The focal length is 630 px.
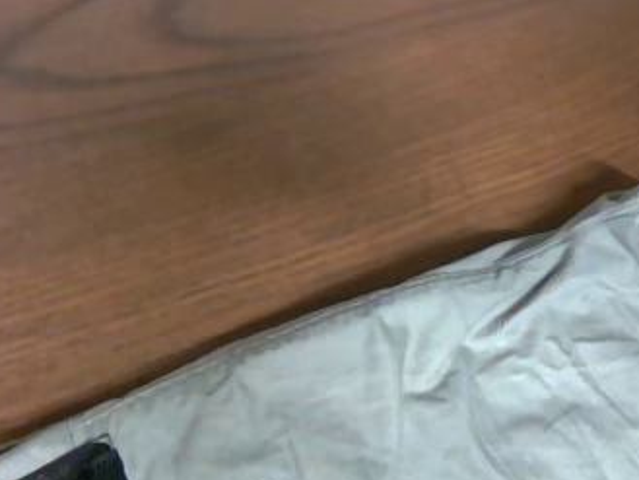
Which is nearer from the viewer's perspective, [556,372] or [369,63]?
[556,372]

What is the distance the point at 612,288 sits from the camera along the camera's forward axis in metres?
0.337

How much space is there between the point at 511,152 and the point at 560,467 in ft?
0.602

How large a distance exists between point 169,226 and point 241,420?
11.1cm

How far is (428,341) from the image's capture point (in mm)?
318

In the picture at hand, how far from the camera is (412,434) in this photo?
1.007 ft

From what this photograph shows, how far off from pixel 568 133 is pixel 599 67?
0.057 meters

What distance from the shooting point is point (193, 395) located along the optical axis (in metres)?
0.308

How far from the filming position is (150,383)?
0.316 m

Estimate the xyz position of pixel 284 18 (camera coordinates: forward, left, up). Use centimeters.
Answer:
(39.1, 2.0, 13.3)

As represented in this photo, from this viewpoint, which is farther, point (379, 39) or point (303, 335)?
point (379, 39)

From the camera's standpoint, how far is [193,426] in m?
0.303

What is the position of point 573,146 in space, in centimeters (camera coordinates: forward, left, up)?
(37.7, -15.9, 5.9)

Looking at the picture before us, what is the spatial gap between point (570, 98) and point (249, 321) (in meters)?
0.242

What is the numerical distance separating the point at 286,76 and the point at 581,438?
0.262 metres

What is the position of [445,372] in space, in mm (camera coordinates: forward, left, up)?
(317, -65, -68)

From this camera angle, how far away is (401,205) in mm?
360

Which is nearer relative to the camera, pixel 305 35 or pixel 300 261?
pixel 300 261

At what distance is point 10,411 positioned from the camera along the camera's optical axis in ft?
1.053

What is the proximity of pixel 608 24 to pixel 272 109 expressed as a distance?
0.773 feet

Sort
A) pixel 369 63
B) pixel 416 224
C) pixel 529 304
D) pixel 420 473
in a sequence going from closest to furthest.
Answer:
1. pixel 420 473
2. pixel 529 304
3. pixel 416 224
4. pixel 369 63

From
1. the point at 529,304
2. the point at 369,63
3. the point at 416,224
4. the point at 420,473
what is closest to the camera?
the point at 420,473

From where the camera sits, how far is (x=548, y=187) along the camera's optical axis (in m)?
0.368
